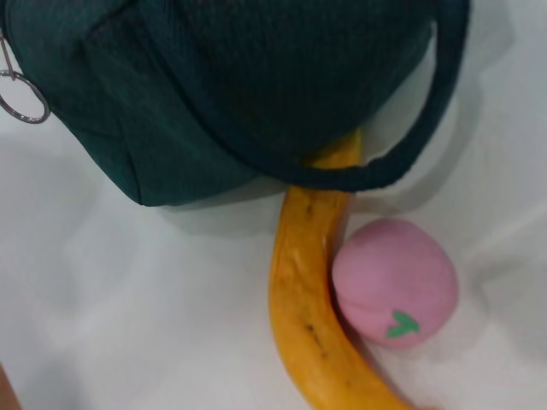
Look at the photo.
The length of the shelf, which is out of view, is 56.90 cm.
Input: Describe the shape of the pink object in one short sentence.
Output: The pink object is round.
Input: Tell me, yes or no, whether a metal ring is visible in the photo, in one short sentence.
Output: Yes, a metal ring is visible at the left edge.
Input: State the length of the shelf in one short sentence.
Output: The shelf is 56.90 cm long.
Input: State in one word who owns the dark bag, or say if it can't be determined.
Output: Unknown
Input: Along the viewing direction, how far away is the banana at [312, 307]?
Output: 10.9 in
